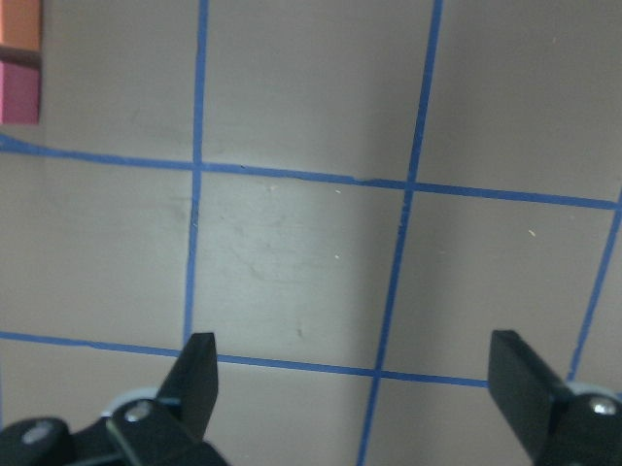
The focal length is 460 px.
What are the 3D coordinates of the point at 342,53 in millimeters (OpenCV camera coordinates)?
(25, -187, 477)

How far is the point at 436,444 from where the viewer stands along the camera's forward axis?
0.594m

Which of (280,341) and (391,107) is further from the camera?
(280,341)

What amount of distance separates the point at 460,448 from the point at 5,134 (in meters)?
0.669

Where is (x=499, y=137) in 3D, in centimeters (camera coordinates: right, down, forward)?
(19.7, -10.3, 49.6)

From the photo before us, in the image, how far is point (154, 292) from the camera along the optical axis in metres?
0.547

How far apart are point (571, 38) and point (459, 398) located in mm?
435

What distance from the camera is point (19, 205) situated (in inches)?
20.55

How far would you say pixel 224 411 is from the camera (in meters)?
0.585

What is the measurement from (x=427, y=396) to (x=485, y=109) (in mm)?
355

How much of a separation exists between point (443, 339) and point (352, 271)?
0.143 m

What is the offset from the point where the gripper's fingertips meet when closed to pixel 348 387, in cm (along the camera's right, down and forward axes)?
(2.6, 15.9, 41.6)

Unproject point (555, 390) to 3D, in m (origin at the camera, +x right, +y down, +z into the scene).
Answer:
(0.056, 0.038, 0.108)

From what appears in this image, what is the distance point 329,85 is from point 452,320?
31.0cm

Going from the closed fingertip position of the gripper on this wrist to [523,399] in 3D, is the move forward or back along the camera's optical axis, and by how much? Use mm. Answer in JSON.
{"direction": "back", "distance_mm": 41}

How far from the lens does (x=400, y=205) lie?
20.32 inches

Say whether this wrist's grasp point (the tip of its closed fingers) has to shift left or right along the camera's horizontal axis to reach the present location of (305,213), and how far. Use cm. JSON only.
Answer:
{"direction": "left", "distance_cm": 2.7}

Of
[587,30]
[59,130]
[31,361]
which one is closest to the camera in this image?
[587,30]

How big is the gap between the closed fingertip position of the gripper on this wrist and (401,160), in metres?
0.373

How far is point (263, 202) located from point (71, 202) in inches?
8.70

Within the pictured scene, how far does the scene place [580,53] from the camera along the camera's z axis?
0.474 meters

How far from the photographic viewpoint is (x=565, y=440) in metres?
0.085

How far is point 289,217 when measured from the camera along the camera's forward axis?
522 millimetres

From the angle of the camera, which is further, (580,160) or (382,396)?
(382,396)

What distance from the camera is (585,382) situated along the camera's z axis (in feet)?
1.869

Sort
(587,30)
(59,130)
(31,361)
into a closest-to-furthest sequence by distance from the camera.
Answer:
(587,30) < (59,130) < (31,361)
